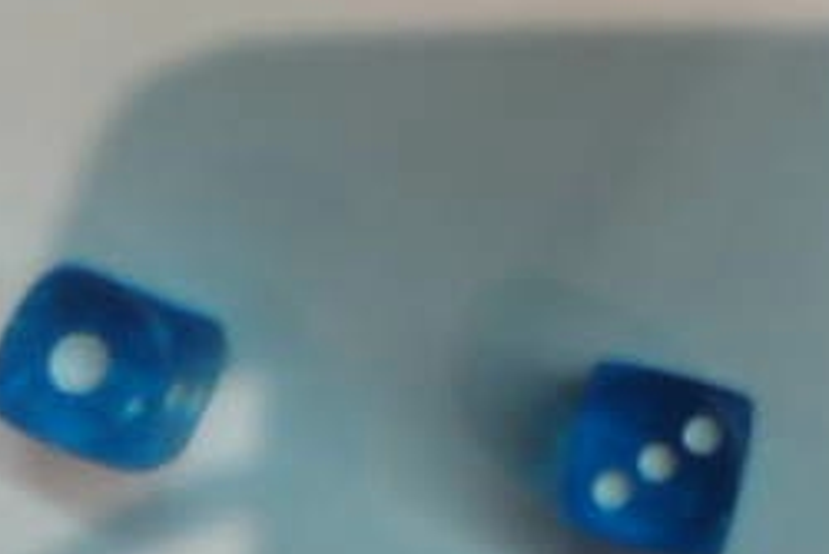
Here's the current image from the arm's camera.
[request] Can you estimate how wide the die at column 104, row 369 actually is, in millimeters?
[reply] 14 mm
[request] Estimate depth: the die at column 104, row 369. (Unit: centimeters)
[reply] 10.2 cm
